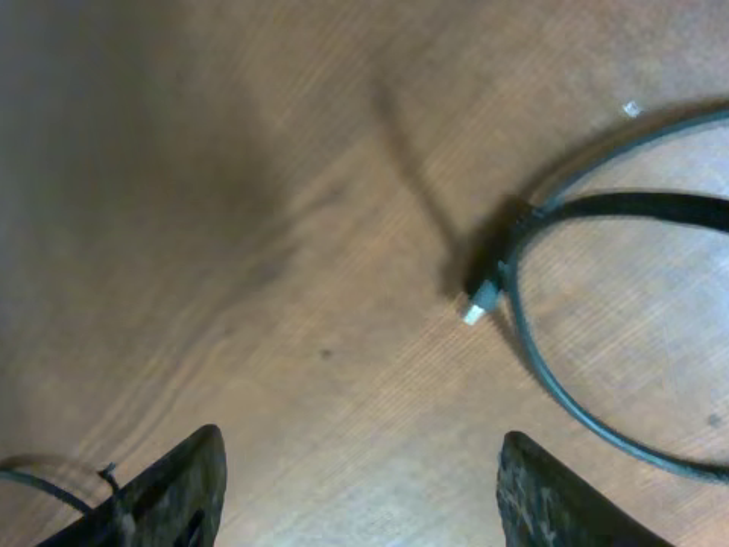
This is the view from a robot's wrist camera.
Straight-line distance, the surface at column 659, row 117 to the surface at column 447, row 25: 8.4 cm.
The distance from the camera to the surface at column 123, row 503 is 6.4 cm.
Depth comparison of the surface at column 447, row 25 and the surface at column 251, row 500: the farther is the surface at column 251, row 500.
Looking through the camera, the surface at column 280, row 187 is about 22.2 cm away.
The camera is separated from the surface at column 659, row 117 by 17.3 cm.
